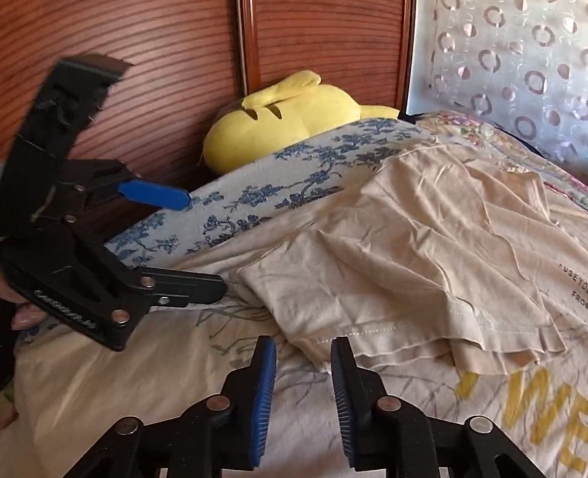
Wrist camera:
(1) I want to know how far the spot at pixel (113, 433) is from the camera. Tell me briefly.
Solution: The depth of the spot at pixel (113, 433) is 5.7 cm.
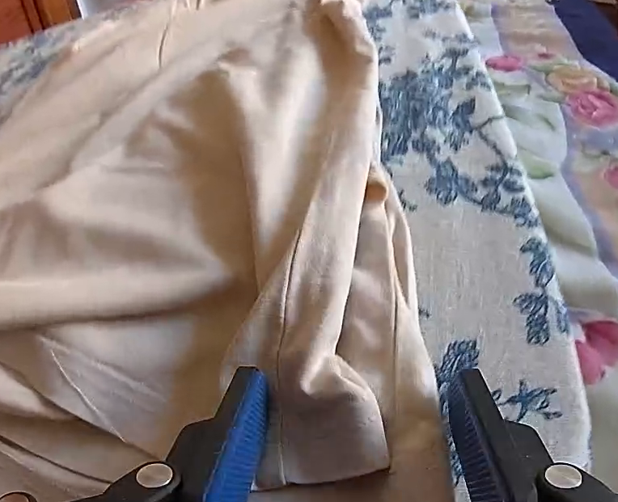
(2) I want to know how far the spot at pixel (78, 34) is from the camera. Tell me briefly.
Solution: The depth of the spot at pixel (78, 34) is 42.8 cm.
